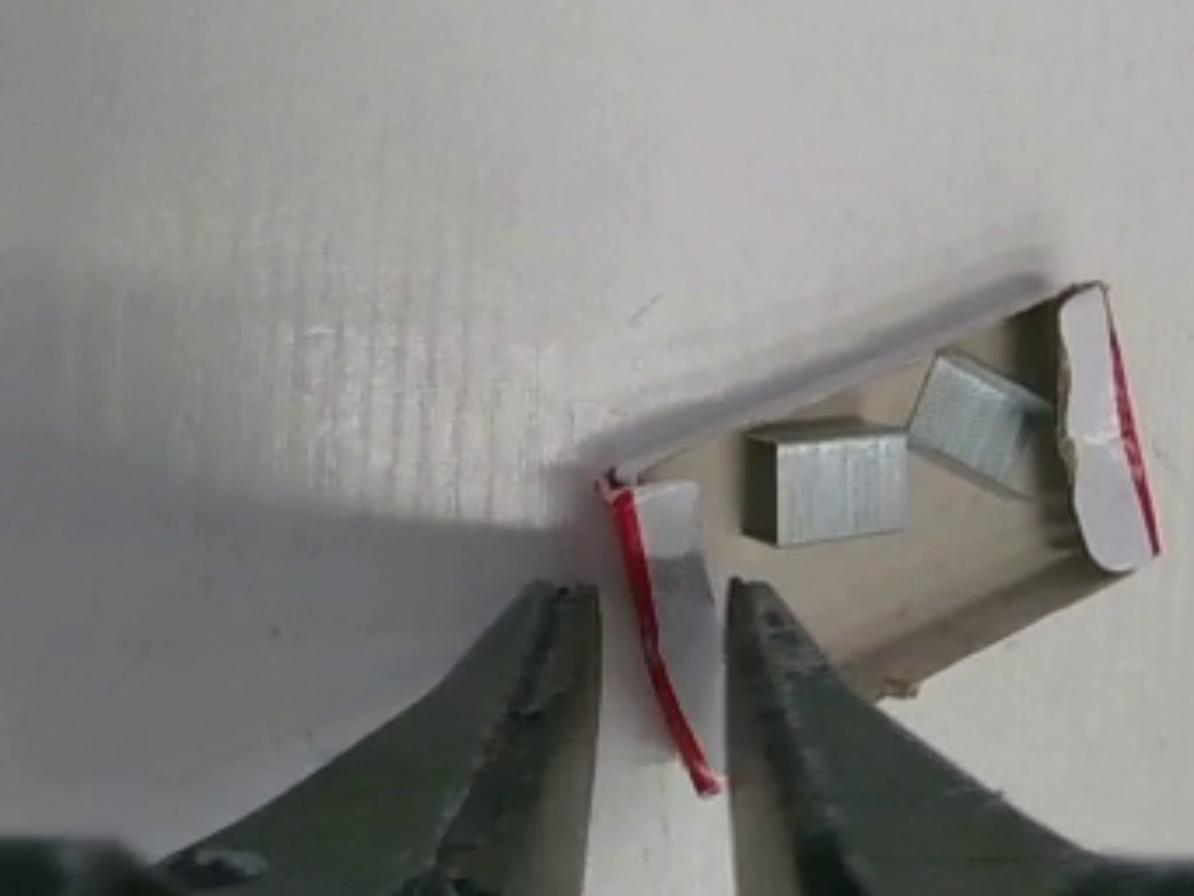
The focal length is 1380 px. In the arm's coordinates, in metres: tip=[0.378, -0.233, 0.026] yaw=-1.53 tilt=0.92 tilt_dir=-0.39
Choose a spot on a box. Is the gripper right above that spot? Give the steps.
Box: pixel (905, 603)
Spot straight below the gripper: (632, 603)
Gap right in the image ≈ 0.041 m
Gap up in the image ≈ -0.004 m
Image right, in the arm's axes = (cos(yaw), sin(yaw)) = (cos(-1.53), sin(-1.53)) = (0.041, -0.999)
Image up, in the arm's axes = (-sin(yaw), cos(yaw)) = (0.999, 0.041)
Move = gap right · image right + gap up · image up = 0.041 · (0.041, -0.999) + (-0.004) · (0.999, 0.041) = (-0.002, -0.041) m
Goal = tip + move = (0.378, -0.233) + (-0.002, -0.041) = (0.376, -0.274) m
Distance to move = √((-0.002)² + (-0.041)²) = 0.041 m
Lined up (within 0.02 m)? 0.041 ≥ 0.02, so no
